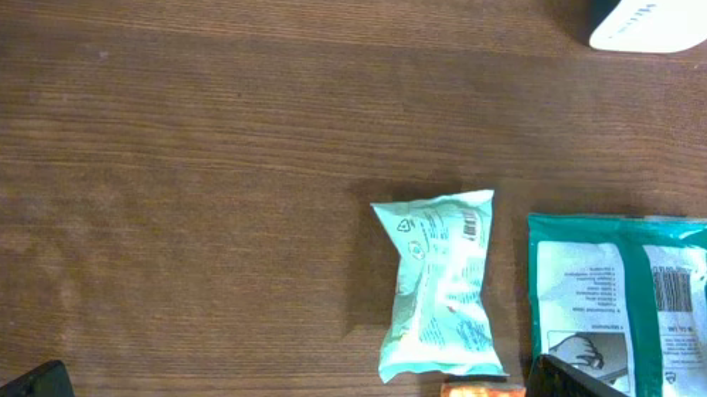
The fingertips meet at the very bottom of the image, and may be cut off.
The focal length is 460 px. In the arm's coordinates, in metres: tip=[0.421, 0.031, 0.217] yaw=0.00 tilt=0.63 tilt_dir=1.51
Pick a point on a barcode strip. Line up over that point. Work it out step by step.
Barcode strip: pixel (669, 291)
Going straight down, the gripper lands at: (284, 326)
Gap right in the picture ≈ 0.270 m
Gap up in the picture ≈ 0.027 m
Picture right, in the arm's axes = (cos(yaw), sin(yaw)) = (cos(0.00), sin(0.00)) = (1.000, 0.000)
Picture up, in the arm's axes = (-sin(yaw), cos(yaw)) = (0.000, 1.000)
Move = gap right · picture right + gap up · picture up = 0.270 · (1.000, 0.000) + 0.027 · (0.000, 1.000) = (0.270, 0.027) m
Goal = tip + move = (0.421, 0.031) + (0.270, 0.027) = (0.691, 0.058) m
Length of the move = √(0.270² + 0.027²) = 0.271 m
Lined up already (within 0.02 m)? 0.271 ≥ 0.02, so no
